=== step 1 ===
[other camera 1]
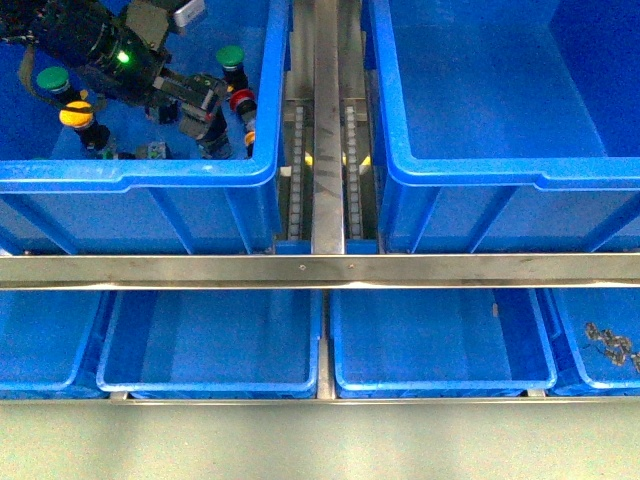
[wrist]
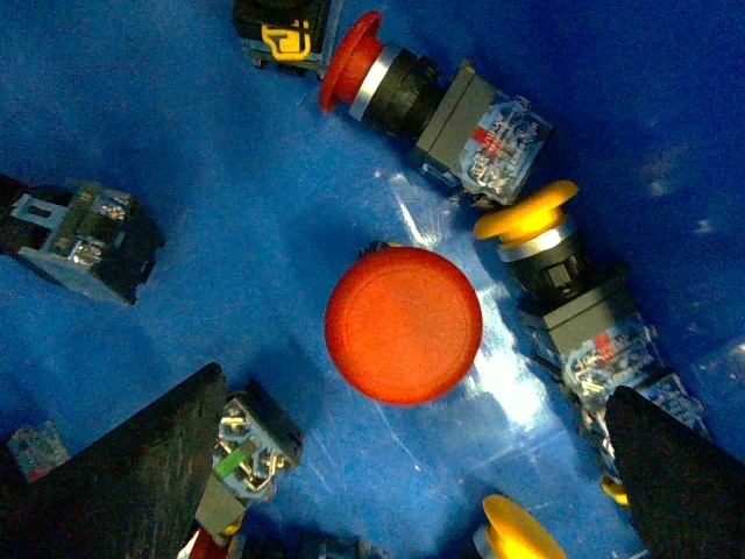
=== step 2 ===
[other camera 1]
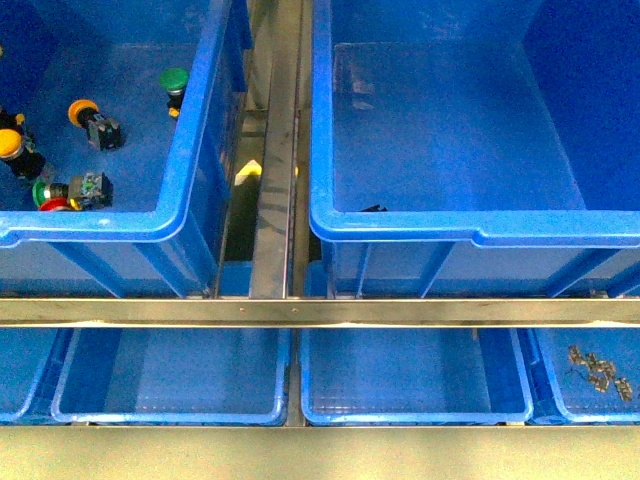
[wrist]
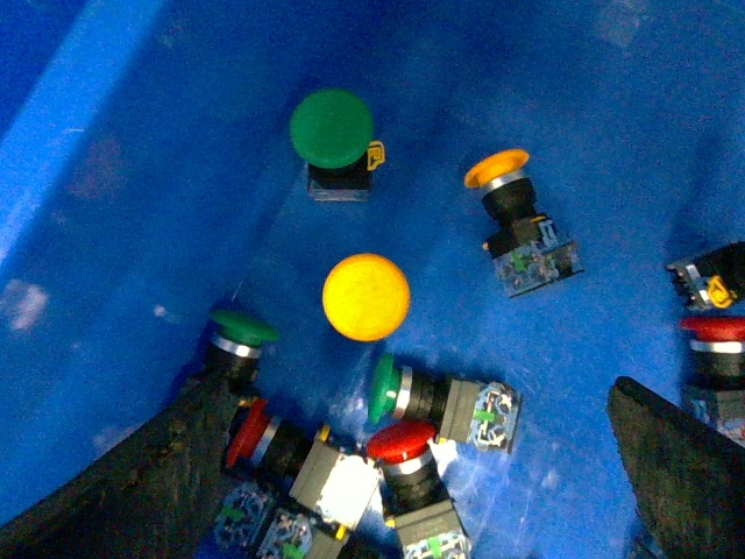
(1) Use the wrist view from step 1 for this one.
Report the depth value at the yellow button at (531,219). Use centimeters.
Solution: 14.7
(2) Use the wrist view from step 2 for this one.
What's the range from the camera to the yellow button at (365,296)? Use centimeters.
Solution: 20.0
